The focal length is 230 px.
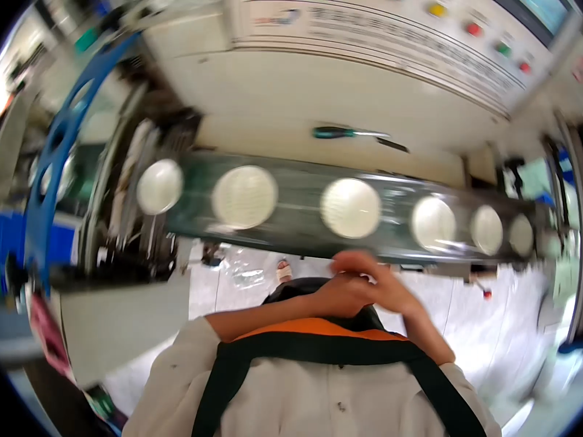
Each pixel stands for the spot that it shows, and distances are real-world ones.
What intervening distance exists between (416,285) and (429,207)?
1.04 m

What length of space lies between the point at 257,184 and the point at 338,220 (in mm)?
164

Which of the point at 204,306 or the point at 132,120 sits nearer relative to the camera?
the point at 132,120

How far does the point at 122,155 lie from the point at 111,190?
8.7cm

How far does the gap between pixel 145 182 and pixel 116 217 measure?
0.11 metres

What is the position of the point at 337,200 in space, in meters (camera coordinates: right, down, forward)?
(0.085, -0.032, 0.404)

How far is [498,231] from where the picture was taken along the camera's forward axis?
375 millimetres

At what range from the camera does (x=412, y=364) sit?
0.19m

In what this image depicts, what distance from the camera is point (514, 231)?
0.38 m

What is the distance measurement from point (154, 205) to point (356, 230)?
42.3 centimetres

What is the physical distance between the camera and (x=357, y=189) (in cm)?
40.7

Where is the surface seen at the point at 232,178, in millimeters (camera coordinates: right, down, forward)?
(-114, -76, 413)

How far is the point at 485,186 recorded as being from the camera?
1.882 feet

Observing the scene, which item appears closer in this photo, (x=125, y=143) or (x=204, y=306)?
(x=125, y=143)

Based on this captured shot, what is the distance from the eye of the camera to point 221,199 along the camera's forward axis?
413 mm

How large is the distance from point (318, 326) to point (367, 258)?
0.393 feet

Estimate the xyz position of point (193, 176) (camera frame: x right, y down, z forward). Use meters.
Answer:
(-0.328, -0.136, 0.691)

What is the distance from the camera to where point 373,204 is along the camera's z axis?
404mm

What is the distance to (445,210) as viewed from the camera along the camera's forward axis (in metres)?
0.41

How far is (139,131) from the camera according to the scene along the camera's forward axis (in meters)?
0.42
